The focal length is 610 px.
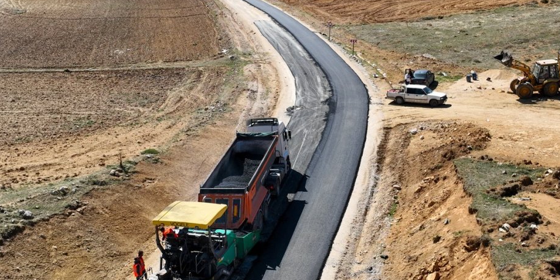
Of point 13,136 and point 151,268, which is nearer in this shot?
point 151,268

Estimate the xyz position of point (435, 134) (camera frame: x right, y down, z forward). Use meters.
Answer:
(8.09, -0.30, 31.84)

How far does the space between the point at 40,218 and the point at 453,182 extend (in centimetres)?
1573

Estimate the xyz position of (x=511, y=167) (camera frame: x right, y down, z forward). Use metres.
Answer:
(9.43, 1.11, 24.78)

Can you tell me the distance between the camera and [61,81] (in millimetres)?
44006

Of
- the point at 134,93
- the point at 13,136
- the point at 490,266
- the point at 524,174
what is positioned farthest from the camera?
the point at 134,93

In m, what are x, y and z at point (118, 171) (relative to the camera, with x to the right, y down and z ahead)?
(-7.11, 1.36, 26.84)

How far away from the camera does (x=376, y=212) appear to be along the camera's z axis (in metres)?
25.1

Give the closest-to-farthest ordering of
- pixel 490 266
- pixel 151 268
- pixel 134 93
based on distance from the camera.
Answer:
pixel 490 266 → pixel 151 268 → pixel 134 93

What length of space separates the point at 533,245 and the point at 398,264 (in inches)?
187

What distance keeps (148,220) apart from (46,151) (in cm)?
941

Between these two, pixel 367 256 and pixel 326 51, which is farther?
pixel 326 51

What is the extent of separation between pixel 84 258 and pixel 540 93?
28974mm

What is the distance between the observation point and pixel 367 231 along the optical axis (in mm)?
23608

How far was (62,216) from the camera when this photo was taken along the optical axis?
887 inches

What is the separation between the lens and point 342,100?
129 ft

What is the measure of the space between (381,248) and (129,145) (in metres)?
15.5

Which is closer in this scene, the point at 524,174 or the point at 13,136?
the point at 524,174

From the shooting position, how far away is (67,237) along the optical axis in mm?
21804

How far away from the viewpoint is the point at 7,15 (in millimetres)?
62999

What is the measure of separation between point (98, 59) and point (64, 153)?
21191 millimetres

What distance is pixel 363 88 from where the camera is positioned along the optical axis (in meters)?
41.8

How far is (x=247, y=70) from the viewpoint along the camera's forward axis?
47.4m
